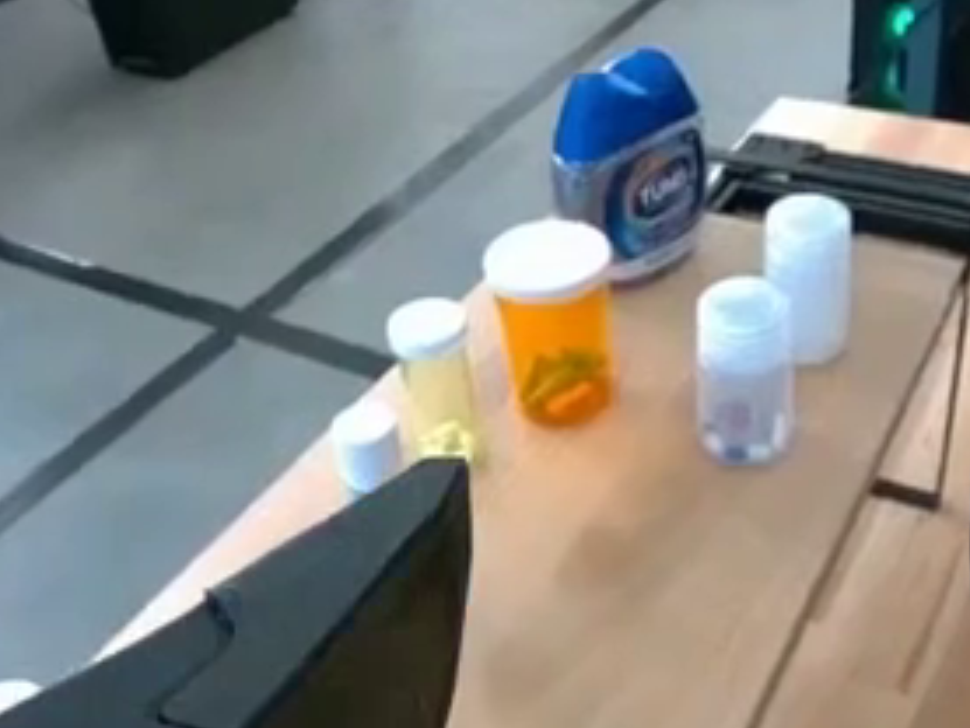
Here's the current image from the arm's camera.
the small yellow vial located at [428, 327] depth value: 38.5cm
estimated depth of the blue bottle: 46.3cm
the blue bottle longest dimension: 9.4cm
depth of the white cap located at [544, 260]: 40.4cm
